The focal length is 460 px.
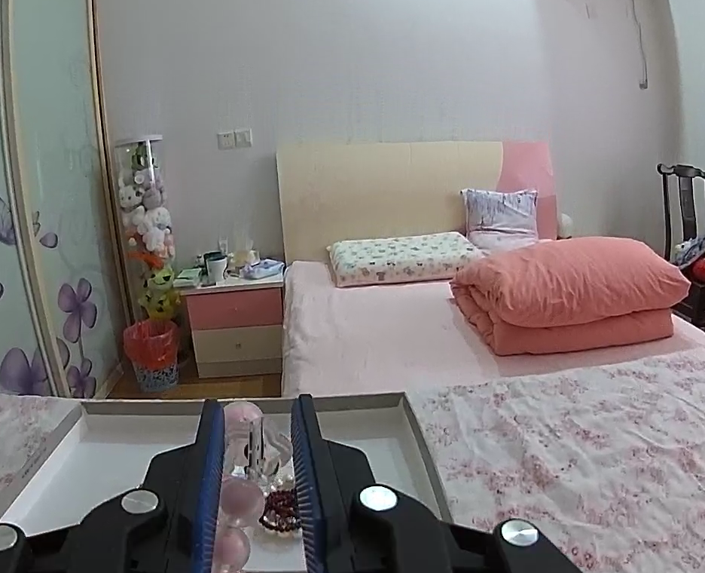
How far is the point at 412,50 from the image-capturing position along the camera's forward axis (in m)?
2.225

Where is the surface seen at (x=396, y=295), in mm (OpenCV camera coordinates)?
(171, 35, 1794)

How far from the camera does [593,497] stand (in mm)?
309

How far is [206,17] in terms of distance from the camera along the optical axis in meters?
2.045

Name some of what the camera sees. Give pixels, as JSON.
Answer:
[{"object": "pink bead bracelet", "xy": [233, 548]}]

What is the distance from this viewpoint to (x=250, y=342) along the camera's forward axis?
210.8 centimetres

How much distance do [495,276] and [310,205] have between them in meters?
1.196

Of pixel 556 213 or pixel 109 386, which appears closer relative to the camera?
pixel 109 386

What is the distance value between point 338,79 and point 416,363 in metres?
1.594

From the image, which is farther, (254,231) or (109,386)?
(254,231)

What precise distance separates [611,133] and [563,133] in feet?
1.288

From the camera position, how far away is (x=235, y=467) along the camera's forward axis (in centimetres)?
11.8

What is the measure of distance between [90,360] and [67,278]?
1.329 feet

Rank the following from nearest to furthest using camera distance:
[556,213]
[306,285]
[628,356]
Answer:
[628,356] < [306,285] < [556,213]

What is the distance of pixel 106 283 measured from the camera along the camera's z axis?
2091 millimetres

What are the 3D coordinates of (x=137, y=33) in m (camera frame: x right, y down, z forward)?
(-1.070, -1.362, 2.006)

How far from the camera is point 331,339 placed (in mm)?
1435

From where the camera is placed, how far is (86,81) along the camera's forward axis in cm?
189.3
